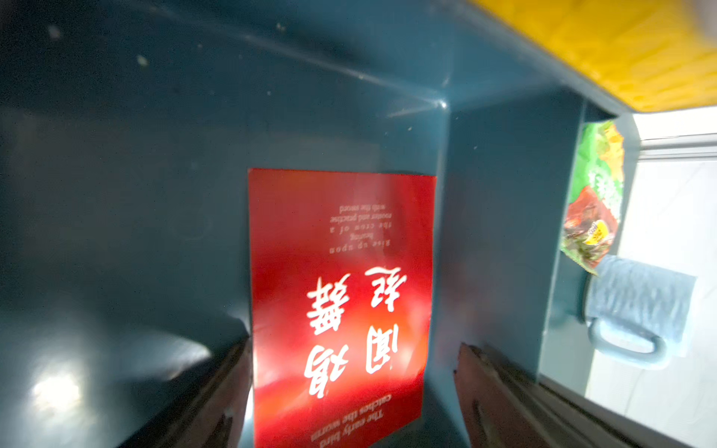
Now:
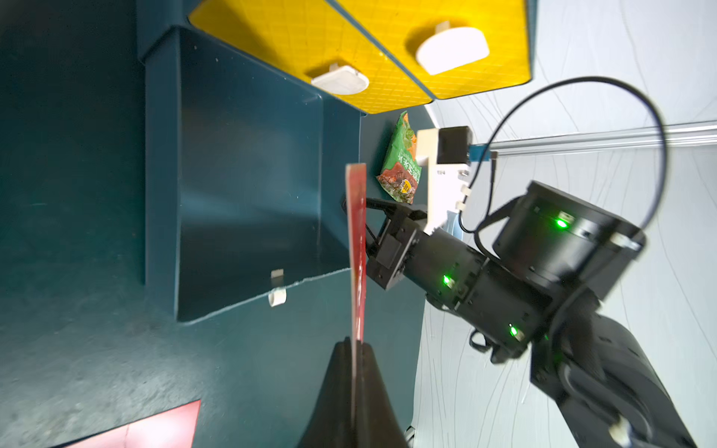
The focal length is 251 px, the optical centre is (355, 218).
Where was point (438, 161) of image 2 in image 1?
moved
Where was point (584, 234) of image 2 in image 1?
moved
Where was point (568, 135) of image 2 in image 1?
out of view
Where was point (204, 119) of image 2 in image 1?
[93, 151]
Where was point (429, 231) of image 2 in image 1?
moved
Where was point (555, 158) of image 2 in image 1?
out of view
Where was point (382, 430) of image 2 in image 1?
on the gripper
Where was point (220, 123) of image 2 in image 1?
[157, 156]
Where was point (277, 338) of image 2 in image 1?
out of view
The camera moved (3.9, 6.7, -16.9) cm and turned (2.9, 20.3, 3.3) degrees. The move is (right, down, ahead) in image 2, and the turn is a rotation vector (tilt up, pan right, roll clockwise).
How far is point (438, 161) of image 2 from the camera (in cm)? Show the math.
In image 1: it moved, so can't triangulate
Depth ≈ 19.9 cm
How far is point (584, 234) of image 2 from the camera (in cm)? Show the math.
In image 1: it moved, so can't triangulate
Depth ≈ 15.7 cm
